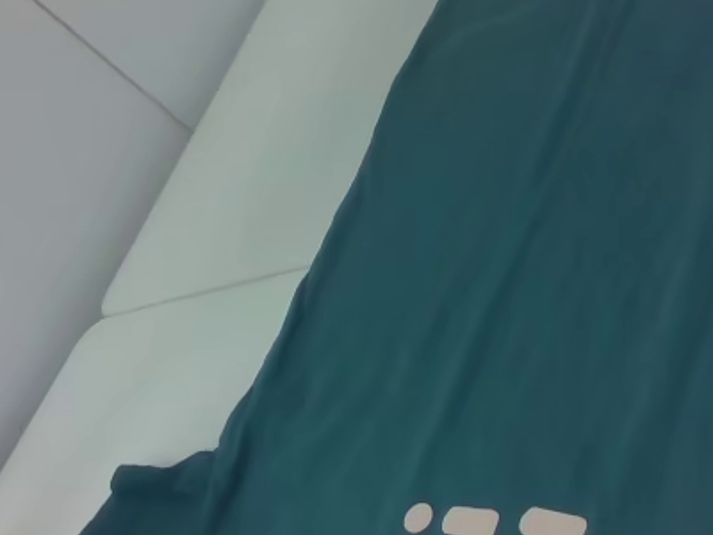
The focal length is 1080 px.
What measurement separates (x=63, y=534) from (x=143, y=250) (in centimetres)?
29.7

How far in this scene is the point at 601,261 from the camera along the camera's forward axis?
18.42 inches

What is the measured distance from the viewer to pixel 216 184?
900 millimetres

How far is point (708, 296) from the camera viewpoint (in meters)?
0.411

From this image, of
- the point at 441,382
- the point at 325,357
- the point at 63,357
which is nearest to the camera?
the point at 441,382

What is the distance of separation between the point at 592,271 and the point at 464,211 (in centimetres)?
11.6

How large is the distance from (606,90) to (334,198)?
0.726 ft

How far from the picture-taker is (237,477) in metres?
0.572

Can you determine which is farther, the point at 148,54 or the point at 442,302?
the point at 148,54

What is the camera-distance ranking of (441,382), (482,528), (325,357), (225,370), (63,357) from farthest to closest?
(63,357) > (225,370) > (325,357) > (441,382) > (482,528)

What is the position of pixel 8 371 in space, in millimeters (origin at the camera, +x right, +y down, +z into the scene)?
(-301, 90, 922)

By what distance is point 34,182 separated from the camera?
0.945m

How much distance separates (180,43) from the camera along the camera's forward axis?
1.045 meters

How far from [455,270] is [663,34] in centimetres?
15.1

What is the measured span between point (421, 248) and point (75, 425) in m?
0.367

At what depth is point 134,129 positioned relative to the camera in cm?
101.0

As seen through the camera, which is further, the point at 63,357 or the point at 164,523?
the point at 63,357

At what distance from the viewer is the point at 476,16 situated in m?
0.692

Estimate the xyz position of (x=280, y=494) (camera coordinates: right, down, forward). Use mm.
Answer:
(-38, 114, 536)

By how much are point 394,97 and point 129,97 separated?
38.9 cm

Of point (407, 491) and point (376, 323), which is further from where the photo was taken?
point (376, 323)

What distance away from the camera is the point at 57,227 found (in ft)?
3.138

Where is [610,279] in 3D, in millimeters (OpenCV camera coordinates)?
(106, 5, 457)
